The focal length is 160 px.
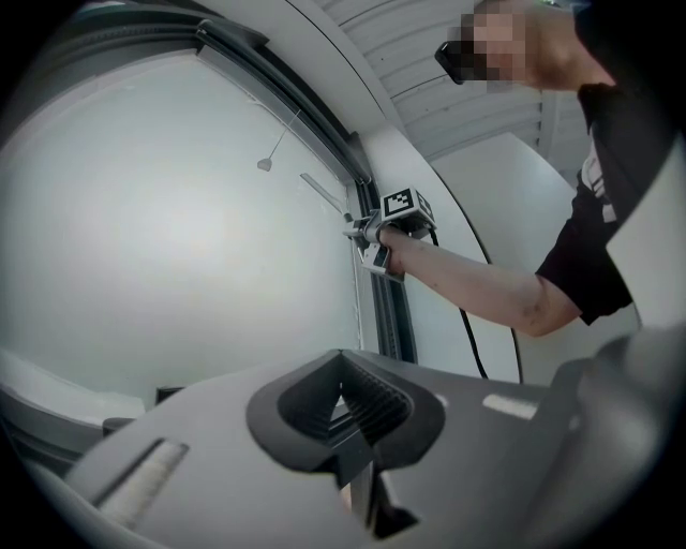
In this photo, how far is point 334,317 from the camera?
1.090 feet

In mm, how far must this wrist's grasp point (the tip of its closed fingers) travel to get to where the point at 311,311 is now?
185

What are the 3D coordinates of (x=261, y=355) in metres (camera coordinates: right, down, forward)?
(-0.103, 0.104, 0.182)

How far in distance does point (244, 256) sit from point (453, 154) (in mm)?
810

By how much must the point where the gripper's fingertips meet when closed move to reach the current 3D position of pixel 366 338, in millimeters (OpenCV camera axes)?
(52, 108, 278)

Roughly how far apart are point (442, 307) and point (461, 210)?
317mm

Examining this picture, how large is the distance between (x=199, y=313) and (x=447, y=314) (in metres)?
0.492

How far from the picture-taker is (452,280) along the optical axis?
0.667 feet

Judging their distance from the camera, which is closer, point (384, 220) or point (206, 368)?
point (206, 368)

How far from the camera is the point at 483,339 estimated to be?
29.9 centimetres

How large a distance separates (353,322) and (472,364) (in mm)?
312

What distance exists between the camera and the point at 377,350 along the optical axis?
1.187ft

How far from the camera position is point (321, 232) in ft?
1.282

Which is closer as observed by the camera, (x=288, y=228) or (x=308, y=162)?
(x=288, y=228)

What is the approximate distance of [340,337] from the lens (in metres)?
0.326

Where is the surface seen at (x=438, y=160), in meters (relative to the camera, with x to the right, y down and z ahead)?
(0.402, -0.473, 0.535)

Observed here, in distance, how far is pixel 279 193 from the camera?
305 millimetres

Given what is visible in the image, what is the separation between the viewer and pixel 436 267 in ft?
0.724

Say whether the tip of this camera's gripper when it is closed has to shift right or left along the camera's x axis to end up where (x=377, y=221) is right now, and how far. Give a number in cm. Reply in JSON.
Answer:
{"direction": "right", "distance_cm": 5.4}

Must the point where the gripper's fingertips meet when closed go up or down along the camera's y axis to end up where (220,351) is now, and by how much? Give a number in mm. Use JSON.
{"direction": "down", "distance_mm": 31}

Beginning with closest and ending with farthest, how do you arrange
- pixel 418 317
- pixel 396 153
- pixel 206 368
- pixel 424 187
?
pixel 206 368 → pixel 418 317 → pixel 424 187 → pixel 396 153

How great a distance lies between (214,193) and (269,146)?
9.30 inches

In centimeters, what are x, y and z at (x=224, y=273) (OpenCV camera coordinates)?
(-14.6, 0.0, 17.6)

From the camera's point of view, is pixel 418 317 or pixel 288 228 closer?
pixel 288 228

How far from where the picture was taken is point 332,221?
463 millimetres

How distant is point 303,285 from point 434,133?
1948 mm

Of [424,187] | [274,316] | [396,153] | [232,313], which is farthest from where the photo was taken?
[396,153]
